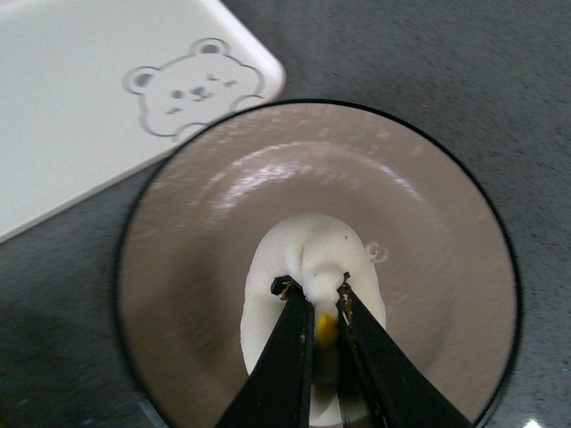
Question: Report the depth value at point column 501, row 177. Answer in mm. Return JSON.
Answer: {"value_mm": 261}

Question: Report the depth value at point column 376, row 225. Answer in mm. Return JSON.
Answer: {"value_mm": 217}

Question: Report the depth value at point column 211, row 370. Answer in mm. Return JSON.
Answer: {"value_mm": 183}

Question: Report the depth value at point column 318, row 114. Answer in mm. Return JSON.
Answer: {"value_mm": 219}

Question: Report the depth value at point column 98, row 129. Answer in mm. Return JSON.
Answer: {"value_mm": 274}

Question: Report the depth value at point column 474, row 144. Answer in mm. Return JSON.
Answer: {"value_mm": 271}

